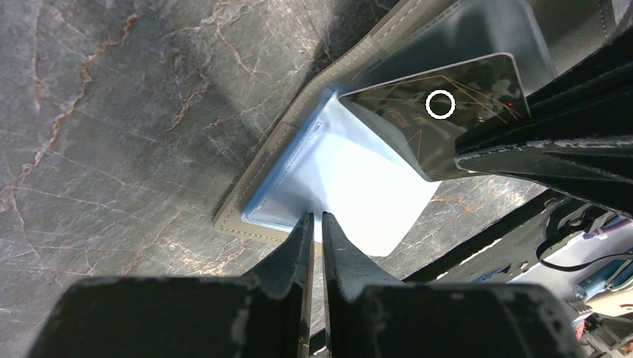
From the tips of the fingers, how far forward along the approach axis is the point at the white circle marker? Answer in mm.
Around 9 millimeters.

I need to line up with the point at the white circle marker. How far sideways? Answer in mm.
Right 43 millimeters.

